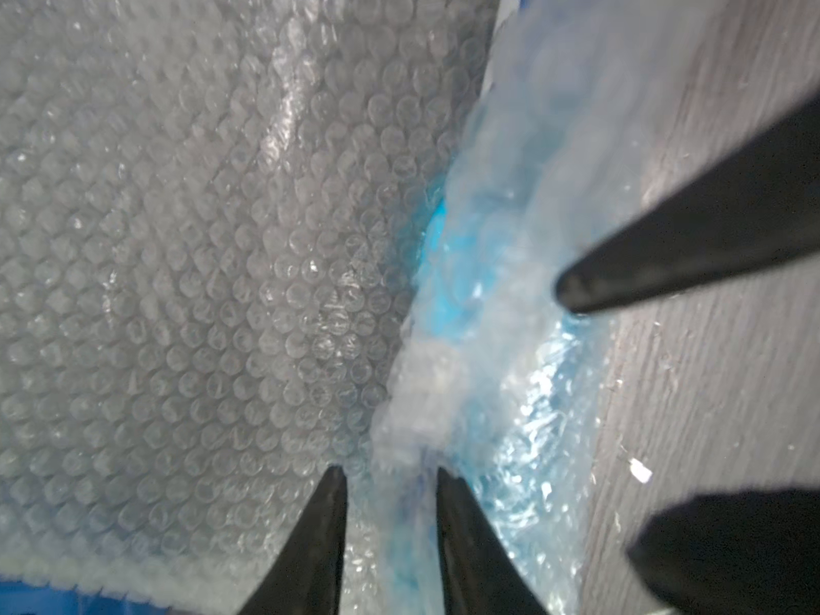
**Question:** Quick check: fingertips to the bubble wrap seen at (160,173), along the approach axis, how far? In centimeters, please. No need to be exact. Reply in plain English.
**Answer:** Along the tool axis, the bubble wrap seen at (160,173) sits beyond the tool tip by 7 cm.

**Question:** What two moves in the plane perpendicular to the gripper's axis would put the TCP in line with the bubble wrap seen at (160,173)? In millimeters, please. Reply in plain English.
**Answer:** The alignment correction needed for the bubble wrap seen at (160,173) in the end effector's frame is 82 mm to the left and 69 mm up.

